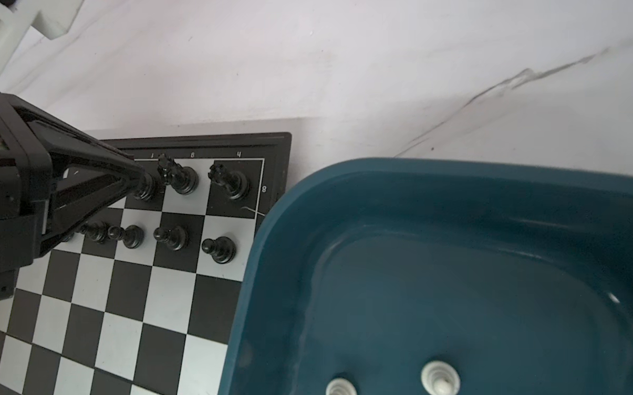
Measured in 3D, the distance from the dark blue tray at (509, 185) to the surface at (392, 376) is 104 mm.
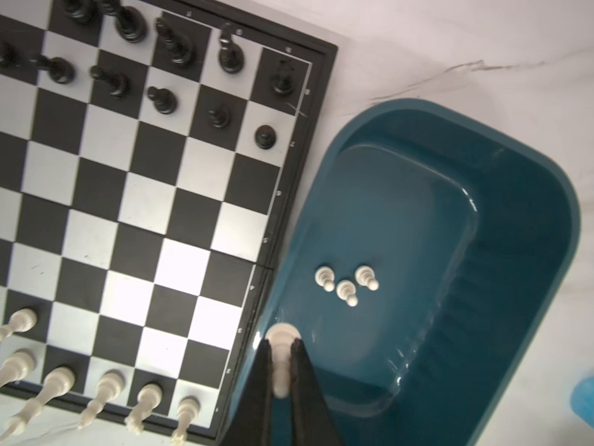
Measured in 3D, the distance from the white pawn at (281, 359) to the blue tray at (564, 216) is 190 mm.
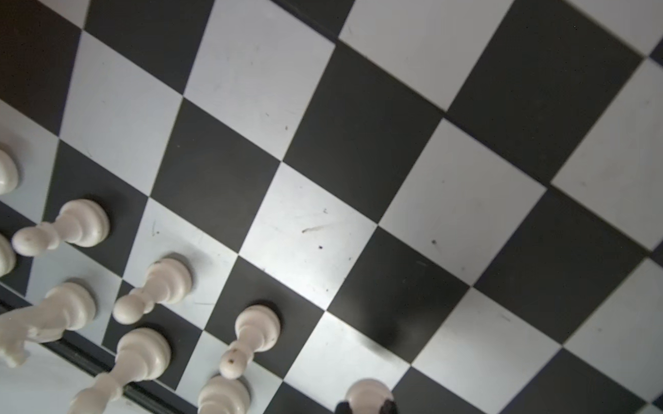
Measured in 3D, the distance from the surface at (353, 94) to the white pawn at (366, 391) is 80 mm.
